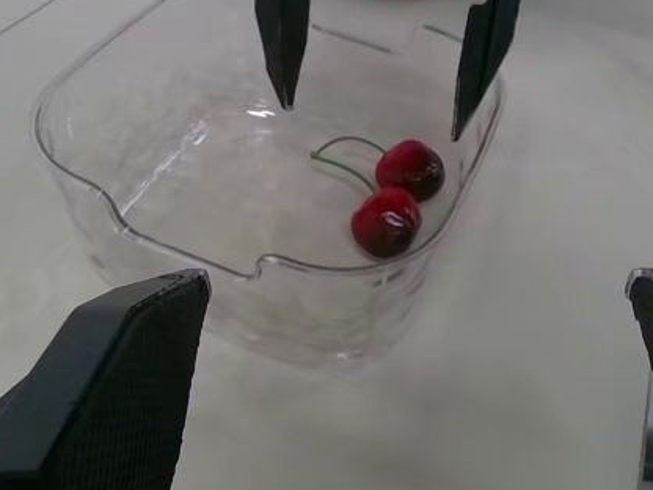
Can you see whether the point at (140,394) or the point at (487,467) is farther from the camera? Use a full sentence.
Between the point at (487,467) and the point at (140,394), the one that lies farther from the camera is the point at (487,467).
depth of the point at (41,261)
Use a full sentence.
The camera is separated from the point at (41,261) by 26.1 cm.
How far is the point at (160,416) from me, looking through this camera? Use a full sentence.
As far as I can tell, the point at (160,416) is 8.0 cm from the camera.
The point at (22,294) vs the point at (350,109): is the first one farther from the camera?
no
Estimate how far from the lens the point at (536,448) is. Use a full sentence.
From the viewpoint of this photo, the point at (536,448) is 22.0 cm away.
How far is the point at (350,109) to the point at (536,448)? Use a full sentence.
The straight-line distance between the point at (350,109) and the point at (536,448) is 19.9 cm.
